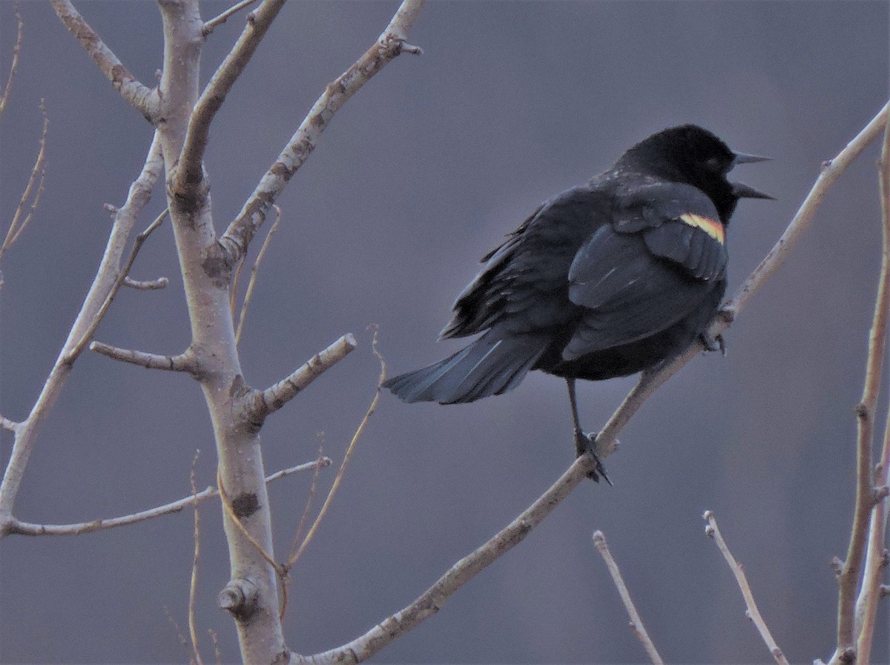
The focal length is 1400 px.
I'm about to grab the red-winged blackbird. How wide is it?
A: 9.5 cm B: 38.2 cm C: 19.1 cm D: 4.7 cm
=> A
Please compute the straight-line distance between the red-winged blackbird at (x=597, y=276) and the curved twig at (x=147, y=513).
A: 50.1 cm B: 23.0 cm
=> B
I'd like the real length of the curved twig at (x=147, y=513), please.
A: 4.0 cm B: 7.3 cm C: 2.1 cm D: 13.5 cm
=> D
